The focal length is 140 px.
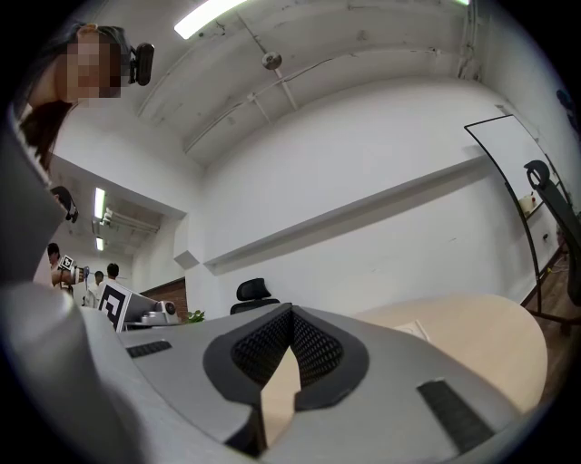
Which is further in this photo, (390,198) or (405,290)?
(390,198)

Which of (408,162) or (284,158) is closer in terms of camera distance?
(408,162)

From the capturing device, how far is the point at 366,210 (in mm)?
963

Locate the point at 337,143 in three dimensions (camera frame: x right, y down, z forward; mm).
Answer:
(397, -783, 1046)

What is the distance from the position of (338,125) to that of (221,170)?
153.8 cm

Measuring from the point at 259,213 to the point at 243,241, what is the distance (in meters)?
0.282

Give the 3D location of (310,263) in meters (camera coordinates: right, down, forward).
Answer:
(0.140, 0.240, 1.042)

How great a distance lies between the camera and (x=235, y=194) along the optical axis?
1.376 metres

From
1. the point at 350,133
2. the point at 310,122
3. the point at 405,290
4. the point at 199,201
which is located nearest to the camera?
the point at 405,290

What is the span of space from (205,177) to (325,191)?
1857 mm

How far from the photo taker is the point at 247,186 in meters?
1.333

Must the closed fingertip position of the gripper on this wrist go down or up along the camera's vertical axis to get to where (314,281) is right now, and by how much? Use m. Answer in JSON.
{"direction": "down", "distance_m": 0.318}

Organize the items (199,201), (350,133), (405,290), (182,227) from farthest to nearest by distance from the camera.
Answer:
(199,201) > (182,227) > (350,133) > (405,290)

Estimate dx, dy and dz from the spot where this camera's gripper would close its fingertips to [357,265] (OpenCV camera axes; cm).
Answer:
(46.9, 18.5, 79.6)

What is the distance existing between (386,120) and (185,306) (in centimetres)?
332.1

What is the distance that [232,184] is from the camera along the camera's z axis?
1444 mm

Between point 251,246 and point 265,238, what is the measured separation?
0.176 m

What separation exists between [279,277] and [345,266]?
54.1 cm

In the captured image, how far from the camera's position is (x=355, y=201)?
87.5 cm

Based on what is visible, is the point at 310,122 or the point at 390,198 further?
the point at 310,122

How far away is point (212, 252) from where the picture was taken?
1303 mm

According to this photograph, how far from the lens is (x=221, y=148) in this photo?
168.7cm

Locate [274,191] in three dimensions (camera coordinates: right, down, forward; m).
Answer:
(-0.153, -0.359, 1.165)

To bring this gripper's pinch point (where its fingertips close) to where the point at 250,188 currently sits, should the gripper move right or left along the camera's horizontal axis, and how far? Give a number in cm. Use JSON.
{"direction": "left", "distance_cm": 41.4}

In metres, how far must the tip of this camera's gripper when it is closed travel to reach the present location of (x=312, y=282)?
0.963

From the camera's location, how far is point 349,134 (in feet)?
3.365

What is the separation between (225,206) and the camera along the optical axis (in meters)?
1.396
